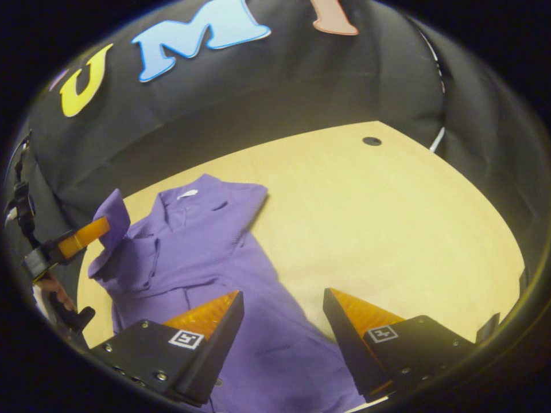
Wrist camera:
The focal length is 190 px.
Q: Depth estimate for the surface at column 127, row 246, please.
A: It's about 29.7cm away.
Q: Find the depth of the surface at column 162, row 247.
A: It's roughly 31.3cm from the lens.
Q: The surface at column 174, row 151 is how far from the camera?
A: 48.7cm from the camera.
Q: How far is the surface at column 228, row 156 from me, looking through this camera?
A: Depth: 53.8cm.
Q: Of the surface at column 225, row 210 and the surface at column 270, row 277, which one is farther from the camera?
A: Farther: the surface at column 225, row 210
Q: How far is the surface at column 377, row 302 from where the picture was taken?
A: Close to 17.8cm.
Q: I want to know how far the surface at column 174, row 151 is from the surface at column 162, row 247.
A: It comes to 34.6cm.
